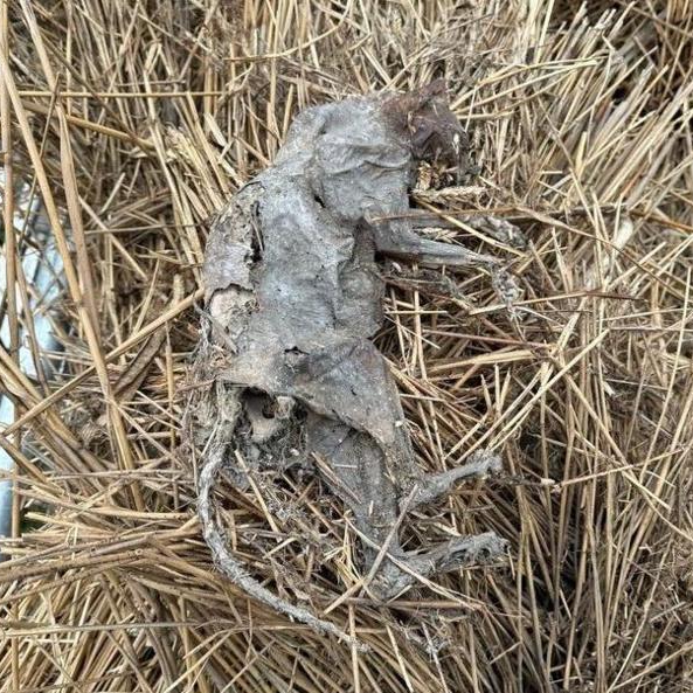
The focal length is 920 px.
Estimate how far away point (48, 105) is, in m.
0.794
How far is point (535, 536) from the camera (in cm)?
75.7
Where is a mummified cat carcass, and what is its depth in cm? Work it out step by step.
Position in the image: (325, 330)
Edge pixels: (325, 630), (335, 103)
Span in the image = √((335 - 325)² + (630 - 103)²) = 527 px
Actual span ≈ 41.0 cm
Distance = focal length × actual span / span in the image = 920 × 41.0 / 527 = 71.6 cm
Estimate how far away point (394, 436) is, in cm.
68.9
